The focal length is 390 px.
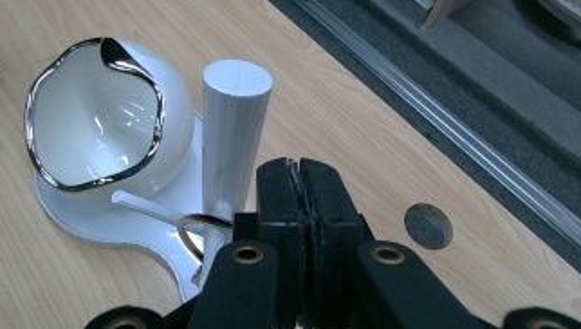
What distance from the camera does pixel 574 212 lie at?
1.222 meters

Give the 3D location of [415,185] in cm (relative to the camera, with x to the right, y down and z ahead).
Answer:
(13.0, 2.2, 42.1)

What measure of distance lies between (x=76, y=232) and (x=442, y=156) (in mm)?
378

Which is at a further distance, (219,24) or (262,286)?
(219,24)

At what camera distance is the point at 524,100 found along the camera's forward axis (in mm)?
1432

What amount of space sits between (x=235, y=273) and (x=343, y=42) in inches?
57.06

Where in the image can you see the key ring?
(193, 219)

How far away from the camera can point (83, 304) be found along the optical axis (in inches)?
11.84

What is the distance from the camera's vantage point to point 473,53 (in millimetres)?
1512

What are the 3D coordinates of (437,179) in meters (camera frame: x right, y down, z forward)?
(0.155, 0.016, 0.430)

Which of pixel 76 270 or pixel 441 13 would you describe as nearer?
pixel 76 270

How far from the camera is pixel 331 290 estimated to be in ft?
0.266

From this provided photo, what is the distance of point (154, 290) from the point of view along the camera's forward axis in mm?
317

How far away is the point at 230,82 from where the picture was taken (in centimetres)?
10.7

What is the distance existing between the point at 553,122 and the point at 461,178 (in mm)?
1206

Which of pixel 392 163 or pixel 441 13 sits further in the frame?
pixel 441 13

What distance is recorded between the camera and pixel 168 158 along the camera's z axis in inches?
11.53

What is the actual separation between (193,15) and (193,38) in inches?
1.68

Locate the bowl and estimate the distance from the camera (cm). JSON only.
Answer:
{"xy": [101, 120], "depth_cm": 34.7}
